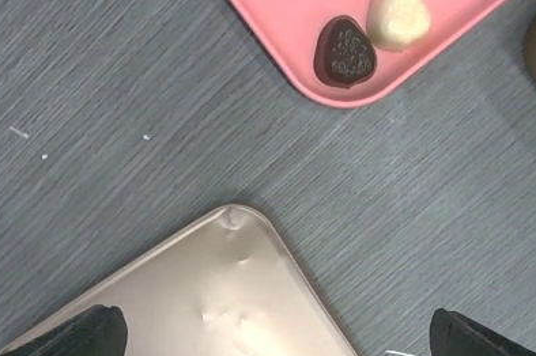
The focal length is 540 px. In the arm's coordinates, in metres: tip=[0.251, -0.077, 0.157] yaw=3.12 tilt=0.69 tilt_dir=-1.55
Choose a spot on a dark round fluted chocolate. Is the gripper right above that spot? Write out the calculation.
Dark round fluted chocolate: pixel (346, 59)
Where the gripper would land: (287, 236)
Error right in the picture ≈ 0.027 m
Error up in the picture ≈ 0.089 m
Picture right, in the arm's axes = (cos(yaw), sin(yaw)) = (cos(3.12), sin(3.12)) = (-1.000, 0.022)
Picture up, in the arm's axes = (-sin(yaw), cos(yaw)) = (-0.022, -1.000)
Move = error right × picture right + error up × picture up = 0.027 × (-1.000, 0.022) + 0.089 × (-0.022, -1.000) = (-0.029, -0.088) m
New position = tip + move = (0.251, -0.077) + (-0.029, -0.088) = (0.222, -0.165) m
Distance to move = √((-0.029)² + (-0.088)²) = 0.093 m
Lined up (within 0.02 m)? 0.093 ≥ 0.02, so no
